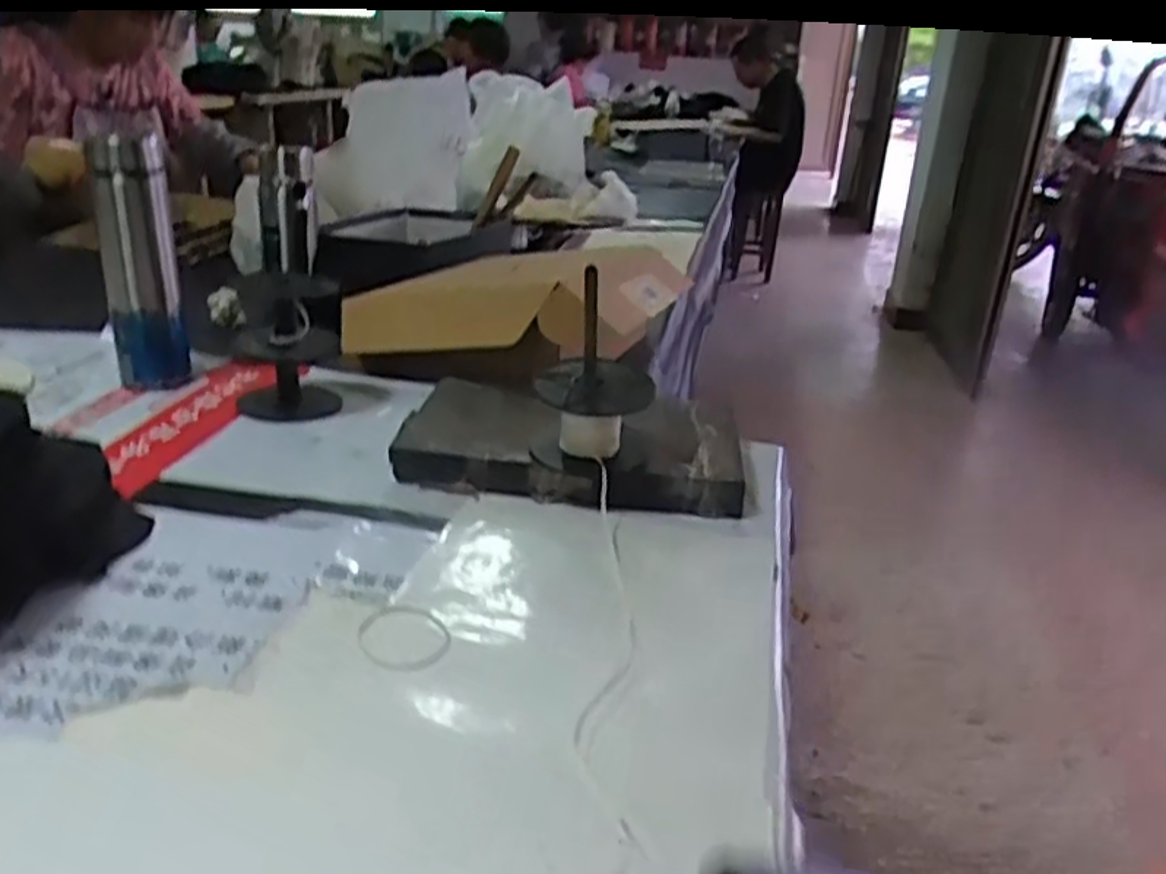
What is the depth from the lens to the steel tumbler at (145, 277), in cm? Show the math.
Edge pixels: (121, 132), (158, 389)
Real size across the line of sight ≈ 24.5 cm
Size in the image = √((158 - 121)² + (389 - 132)²) = 260 px
Focal length ≈ 920 px
Depth = focal length · real size / size in the image = 920 · 24.5 / 260 = 86.7 cm
